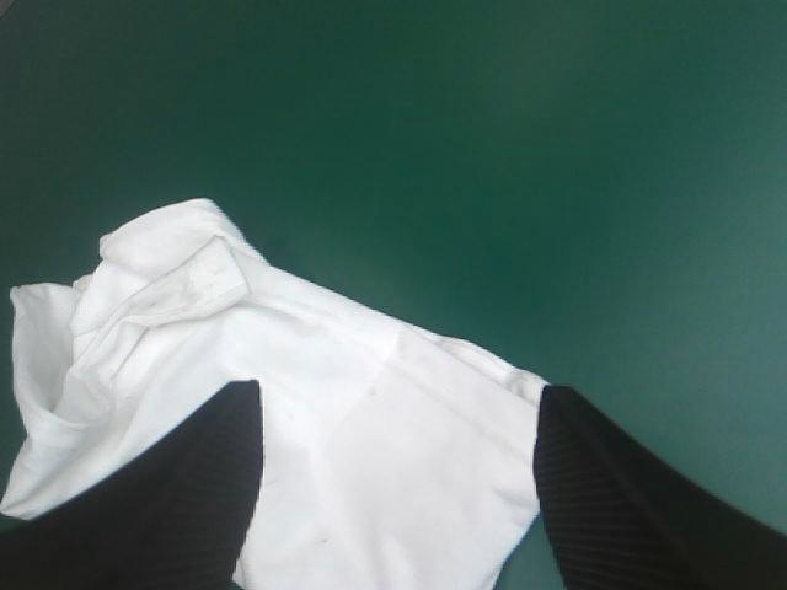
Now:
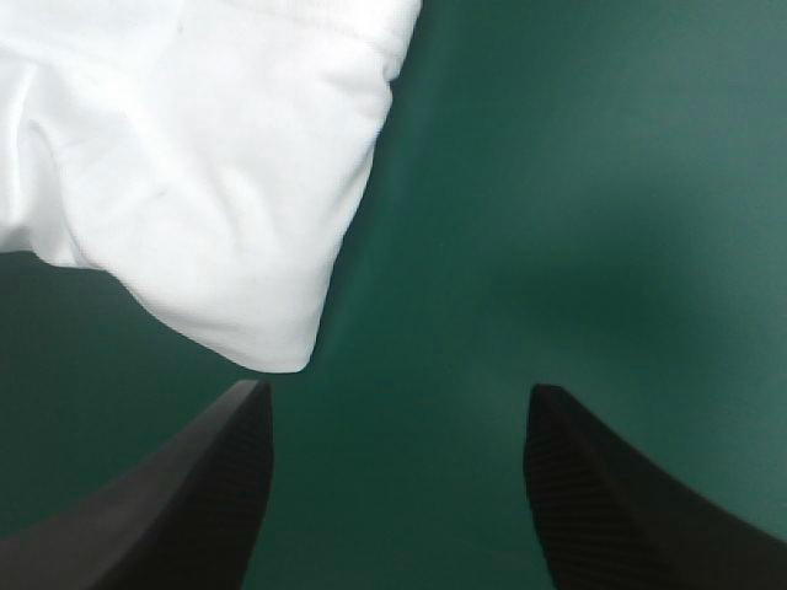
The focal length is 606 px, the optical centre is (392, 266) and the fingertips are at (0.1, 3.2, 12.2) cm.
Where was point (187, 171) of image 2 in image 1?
[351, 527]
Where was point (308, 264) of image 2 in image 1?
out of view
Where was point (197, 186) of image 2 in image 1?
[356, 542]
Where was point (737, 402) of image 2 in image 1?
out of view
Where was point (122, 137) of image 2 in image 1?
[304, 479]
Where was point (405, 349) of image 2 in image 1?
out of view
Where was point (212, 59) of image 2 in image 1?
[395, 434]
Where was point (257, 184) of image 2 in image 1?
[412, 561]
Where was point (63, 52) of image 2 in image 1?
[274, 388]
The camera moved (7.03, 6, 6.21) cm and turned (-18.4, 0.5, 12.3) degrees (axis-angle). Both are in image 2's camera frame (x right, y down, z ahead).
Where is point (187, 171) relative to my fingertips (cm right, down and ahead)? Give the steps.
Same point in image 1: (351, 527)
Lens distortion: small
With the camera's turn undone = (351, 527) rotated by (18.4, -0.5, -12.3) degrees = (381, 322)
Disparity in x = 381 - 187 = 194 px
Pixels from centre = 381 - 392 = -11 px
Depth = (focal length × move right - pixels from centre × move ahead) / disparity = (606 × 7.03 - (-11) × 6.21) / 194 = (4260.18 - (-68.31)) / 194 = 4328.49 / 194 = 22.3 cm
Right of the camera = (x - centre x) × depth / focal length = (187 - 392) × 22.3 / 606 = -7.5 cm
Down from the camera = (y - centre y) × depth / focal length = (171 - 266) × 22.3 / 606 = -3.5 cm
Offset = (right, down, depth) - fingertips = (-7.5, -3.5, 22.3) - (0.1, 3.2, 12.2) = (-7.6, -6.7, 10.1) cm
Between the fingers? no
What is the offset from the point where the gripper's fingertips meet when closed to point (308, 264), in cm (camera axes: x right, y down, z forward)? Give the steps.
Same point in image 1: out of view, so can't triangulate
Depth ≈ 21.2 cm
Right of the camera = (x - centre x) × depth / focal length = (308 - 392) × 21.2 / 606 = -2.9 cm
Down from the camera = (y - centre y) × depth / focal length = (264 - 266) × 21.2 / 606 = -0.1 cm
Offset = (right, down, depth) - fingertips = (-2.9, -0.1, 21.2) - (0.1, 3.2, 12.2) = (-3.0, -3.3, 9.0) cm
Between the fingers? no
